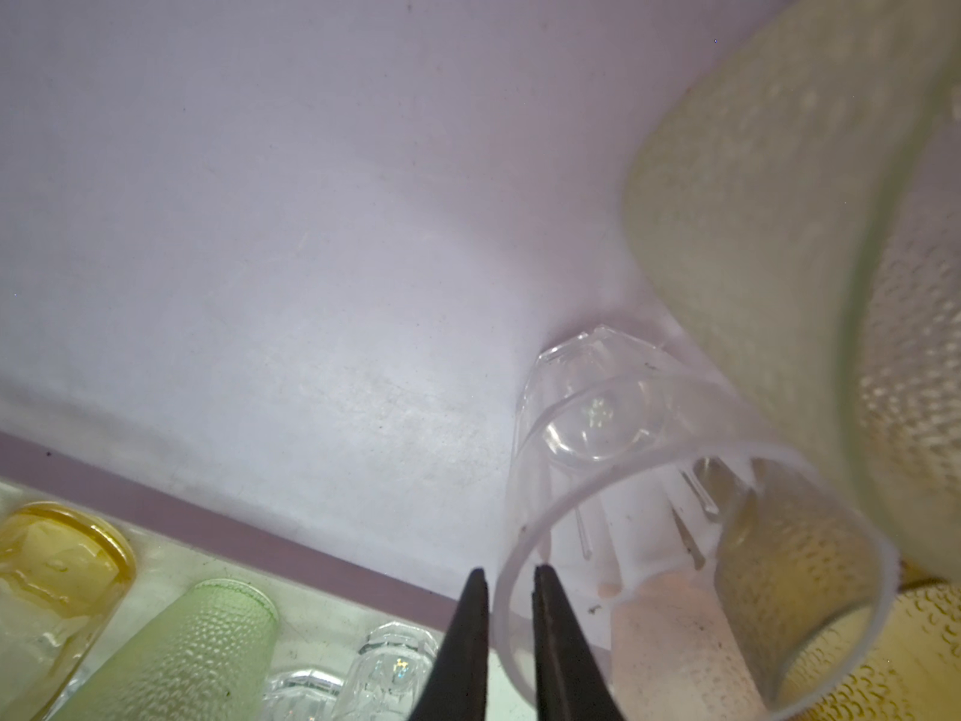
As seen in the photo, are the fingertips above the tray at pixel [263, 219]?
No.
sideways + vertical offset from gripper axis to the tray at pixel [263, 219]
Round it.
Left 9 cm / up 7 cm.
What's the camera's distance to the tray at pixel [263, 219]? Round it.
14 cm.
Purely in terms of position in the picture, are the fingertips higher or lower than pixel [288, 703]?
Higher.
